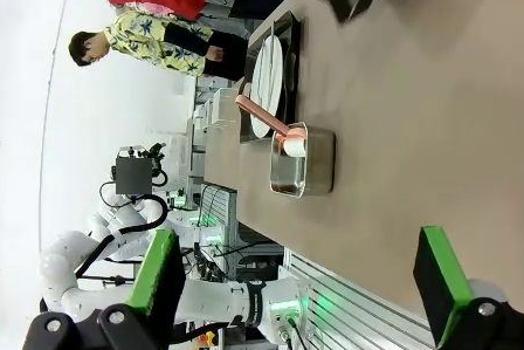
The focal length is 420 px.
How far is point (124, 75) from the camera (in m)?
4.658
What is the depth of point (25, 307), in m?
3.980
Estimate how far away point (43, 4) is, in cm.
416.8
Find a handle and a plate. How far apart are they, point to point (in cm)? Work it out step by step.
Handle: pixel (248, 105), depth ≈ 72.2 cm
Plate: pixel (268, 66), depth ≈ 104.0 cm
Difference across the image ≈ 11.4 cm
Depth difference = 104.0 - 72.2 = 31.8 cm
Distance = √(difference across the image² + depth difference²) = √(11.4² + 31.8²) = 33.8 cm
